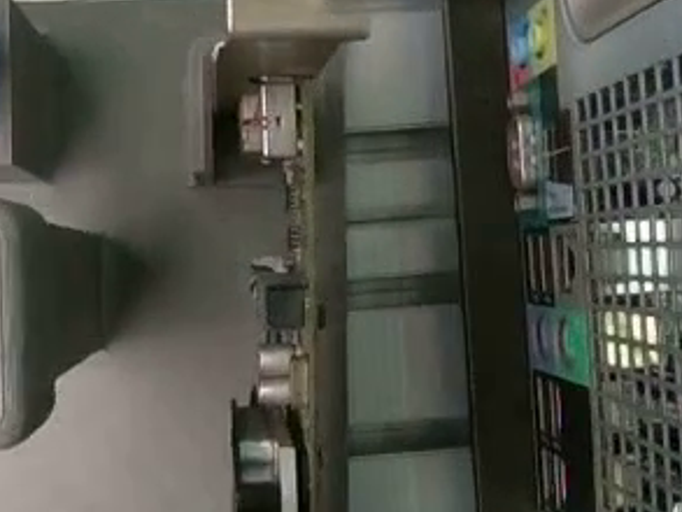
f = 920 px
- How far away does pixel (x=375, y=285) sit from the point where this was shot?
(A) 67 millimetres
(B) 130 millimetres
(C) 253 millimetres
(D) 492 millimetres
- (C) 253 millimetres
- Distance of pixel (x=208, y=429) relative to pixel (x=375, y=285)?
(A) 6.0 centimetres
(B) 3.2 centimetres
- (A) 6.0 centimetres
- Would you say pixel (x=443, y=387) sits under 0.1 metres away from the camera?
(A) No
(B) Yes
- (A) No
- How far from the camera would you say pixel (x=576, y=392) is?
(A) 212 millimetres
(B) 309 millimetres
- (A) 212 millimetres
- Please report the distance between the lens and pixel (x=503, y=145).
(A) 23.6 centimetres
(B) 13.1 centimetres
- (A) 23.6 centimetres
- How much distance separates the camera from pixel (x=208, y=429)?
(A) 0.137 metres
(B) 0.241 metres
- (B) 0.241 metres
